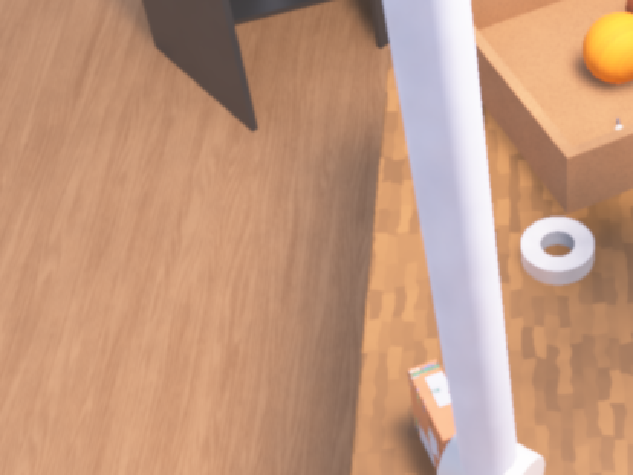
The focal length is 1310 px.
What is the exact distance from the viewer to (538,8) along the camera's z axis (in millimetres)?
1459

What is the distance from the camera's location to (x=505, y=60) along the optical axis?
4.619 feet

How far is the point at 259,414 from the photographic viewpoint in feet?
6.639

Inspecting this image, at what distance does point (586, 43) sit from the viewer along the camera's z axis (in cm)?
133.2

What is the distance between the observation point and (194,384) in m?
2.080

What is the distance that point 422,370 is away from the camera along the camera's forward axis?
1.049 metres

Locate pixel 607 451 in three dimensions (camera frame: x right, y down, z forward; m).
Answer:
(0.237, 0.174, 1.070)

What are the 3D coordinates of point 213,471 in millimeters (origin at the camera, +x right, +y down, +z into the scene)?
(-154, 349, 1965)

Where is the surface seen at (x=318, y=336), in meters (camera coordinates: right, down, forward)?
(0.004, 0.160, 2.111)

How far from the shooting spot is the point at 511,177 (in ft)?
4.241

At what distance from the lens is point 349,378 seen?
204.7 cm

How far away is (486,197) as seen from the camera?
69.1 centimetres
